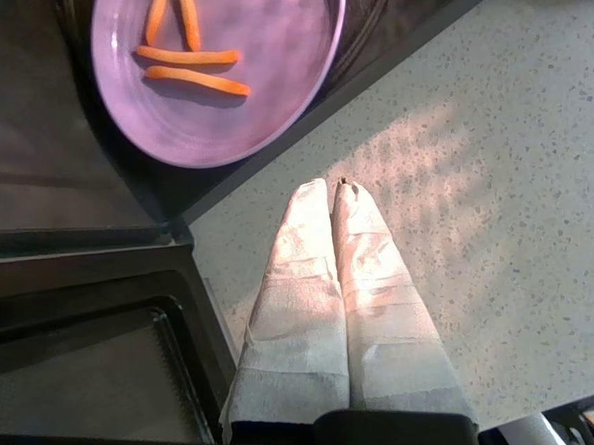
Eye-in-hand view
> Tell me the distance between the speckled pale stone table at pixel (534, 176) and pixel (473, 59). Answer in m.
0.090
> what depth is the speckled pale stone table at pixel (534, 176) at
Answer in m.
0.296
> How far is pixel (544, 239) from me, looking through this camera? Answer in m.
0.294
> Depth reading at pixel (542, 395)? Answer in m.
0.293
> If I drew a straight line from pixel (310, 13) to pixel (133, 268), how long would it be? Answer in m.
0.217
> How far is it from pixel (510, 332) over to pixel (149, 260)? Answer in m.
0.263
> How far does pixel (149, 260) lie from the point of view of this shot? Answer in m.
0.343
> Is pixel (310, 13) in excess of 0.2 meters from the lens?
yes
